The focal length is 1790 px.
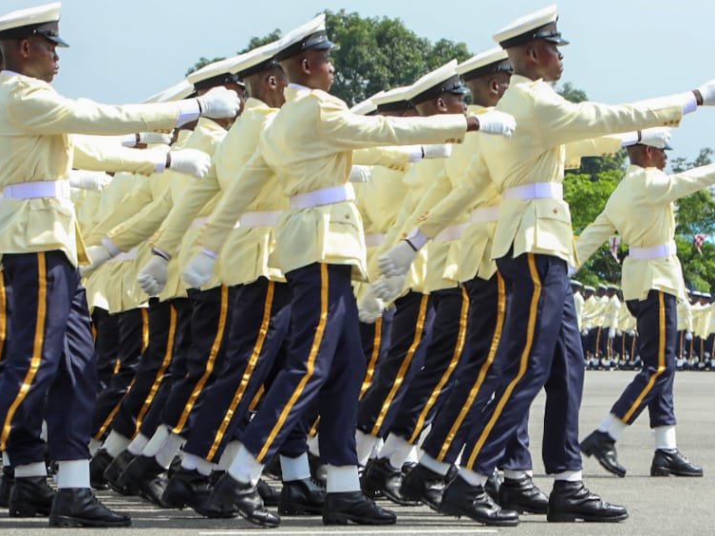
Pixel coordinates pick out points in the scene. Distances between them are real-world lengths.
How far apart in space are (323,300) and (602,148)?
8.51 ft

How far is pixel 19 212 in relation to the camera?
737cm

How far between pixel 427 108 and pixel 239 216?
1712 mm

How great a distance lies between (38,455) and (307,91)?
6.58 ft

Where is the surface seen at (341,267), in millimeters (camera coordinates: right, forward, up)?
(-70, 7782, 4)

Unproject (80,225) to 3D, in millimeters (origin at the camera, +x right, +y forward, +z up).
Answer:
(-1743, 11222, 269)

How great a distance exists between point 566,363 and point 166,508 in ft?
6.73

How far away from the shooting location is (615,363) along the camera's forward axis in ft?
133

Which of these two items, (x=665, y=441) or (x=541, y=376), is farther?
(x=665, y=441)

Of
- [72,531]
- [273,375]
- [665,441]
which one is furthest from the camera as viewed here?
[665,441]

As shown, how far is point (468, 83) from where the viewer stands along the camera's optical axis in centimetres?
936

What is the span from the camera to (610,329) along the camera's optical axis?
4086 centimetres

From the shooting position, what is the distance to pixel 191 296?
30.3 feet

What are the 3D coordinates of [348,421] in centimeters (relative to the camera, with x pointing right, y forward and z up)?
(-4, 779, -67)

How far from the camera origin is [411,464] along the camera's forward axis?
31.2ft

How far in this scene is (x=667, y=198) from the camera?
1098 cm

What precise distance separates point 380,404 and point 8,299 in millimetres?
2670

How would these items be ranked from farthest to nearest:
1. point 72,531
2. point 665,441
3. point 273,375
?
point 665,441 → point 273,375 → point 72,531

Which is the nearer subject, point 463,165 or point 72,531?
point 72,531

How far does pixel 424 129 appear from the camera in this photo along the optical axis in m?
7.65

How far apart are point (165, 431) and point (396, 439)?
120cm

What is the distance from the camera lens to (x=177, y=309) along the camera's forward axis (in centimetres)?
959

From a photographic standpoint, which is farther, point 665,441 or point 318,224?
point 665,441
